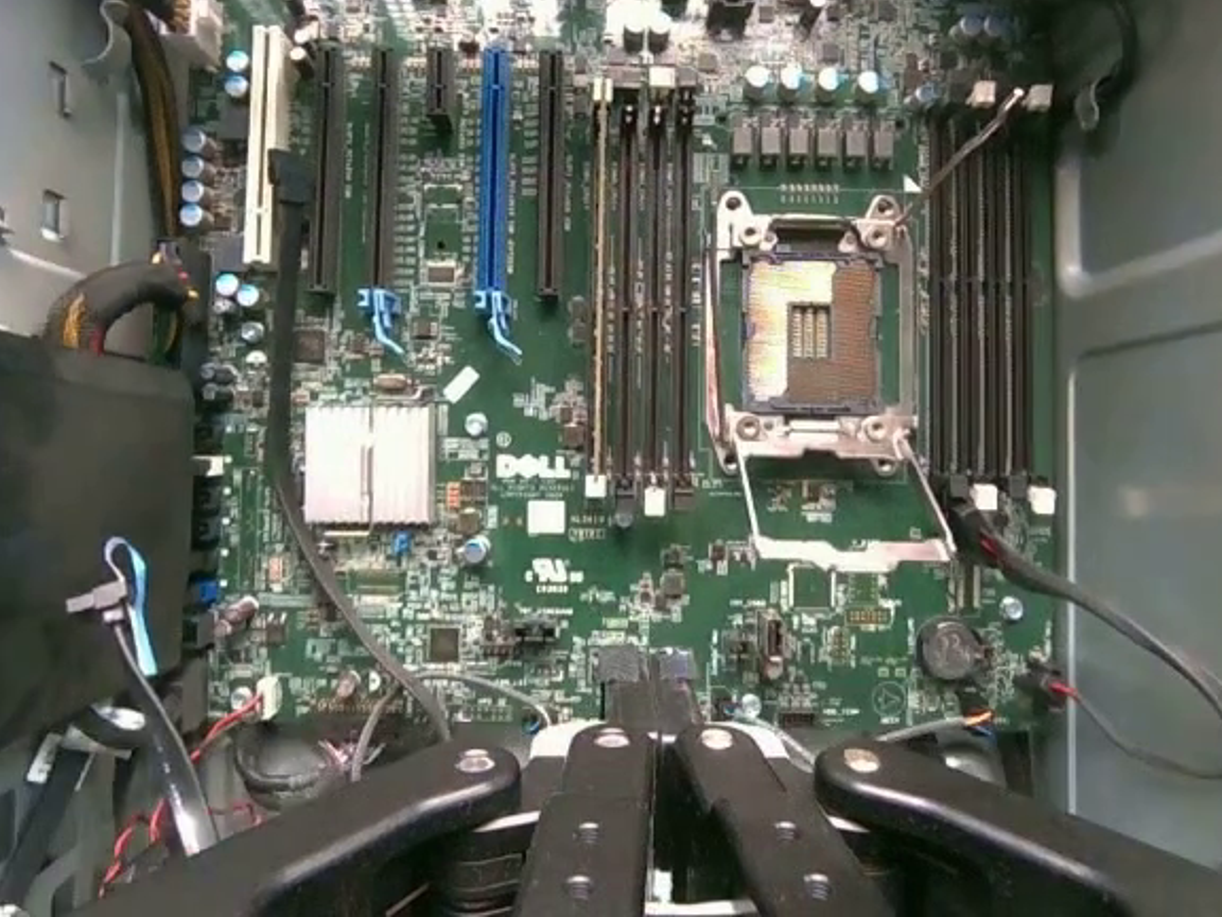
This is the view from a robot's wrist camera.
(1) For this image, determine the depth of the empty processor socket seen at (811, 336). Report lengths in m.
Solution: 0.304 m
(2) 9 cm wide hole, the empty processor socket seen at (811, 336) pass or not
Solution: yes
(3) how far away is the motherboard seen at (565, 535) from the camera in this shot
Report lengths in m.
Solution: 0.302 m
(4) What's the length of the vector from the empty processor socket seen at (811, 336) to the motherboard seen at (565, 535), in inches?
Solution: 4.5 in
